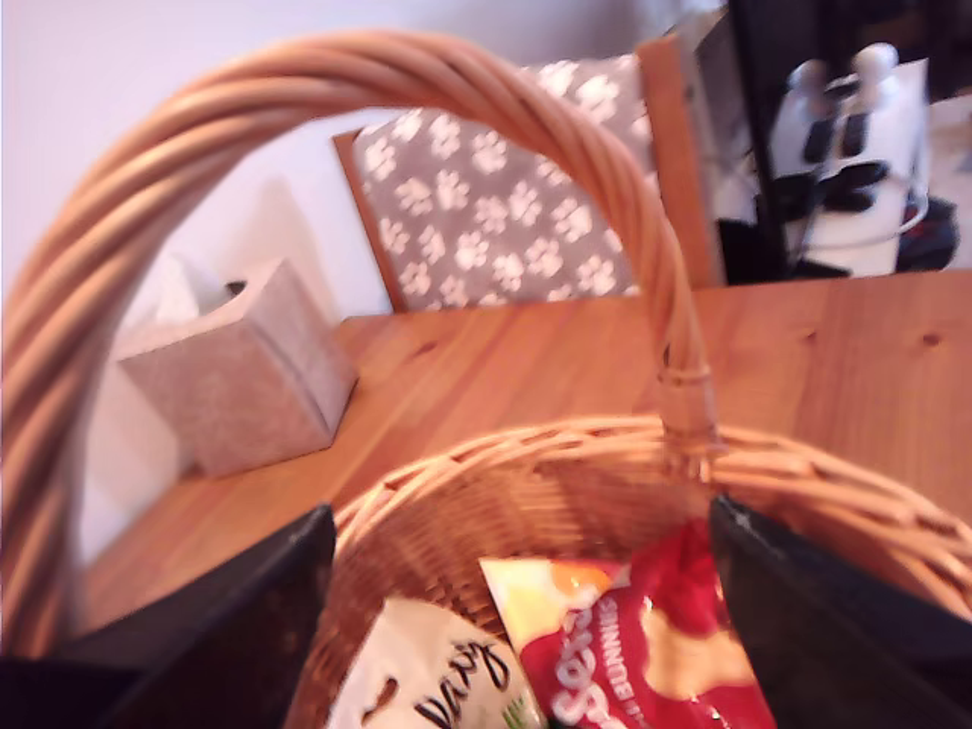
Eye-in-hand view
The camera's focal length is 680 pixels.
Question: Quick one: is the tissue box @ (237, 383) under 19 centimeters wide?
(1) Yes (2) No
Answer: (1) Yes

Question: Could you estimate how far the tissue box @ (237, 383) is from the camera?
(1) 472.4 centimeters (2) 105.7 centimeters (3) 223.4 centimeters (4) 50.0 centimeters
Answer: (4) 50.0 centimeters

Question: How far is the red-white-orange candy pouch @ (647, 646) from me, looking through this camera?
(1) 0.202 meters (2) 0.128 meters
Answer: (1) 0.202 meters

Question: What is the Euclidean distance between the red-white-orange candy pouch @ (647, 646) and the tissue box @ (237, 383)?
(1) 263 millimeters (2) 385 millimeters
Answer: (2) 385 millimeters

